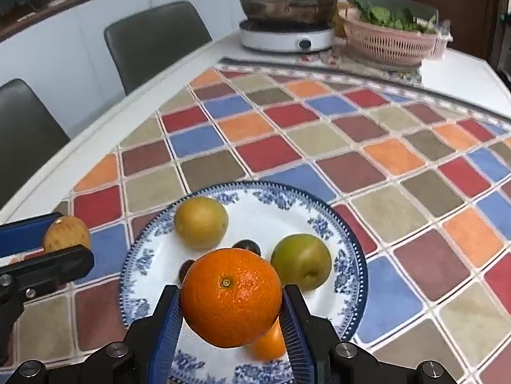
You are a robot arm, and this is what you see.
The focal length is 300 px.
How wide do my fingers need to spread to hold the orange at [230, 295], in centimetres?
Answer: 4 centimetres
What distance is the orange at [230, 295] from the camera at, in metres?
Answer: 0.11 metres
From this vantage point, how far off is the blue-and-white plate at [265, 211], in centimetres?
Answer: 31 centimetres
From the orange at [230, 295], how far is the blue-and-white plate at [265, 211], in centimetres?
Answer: 21 centimetres
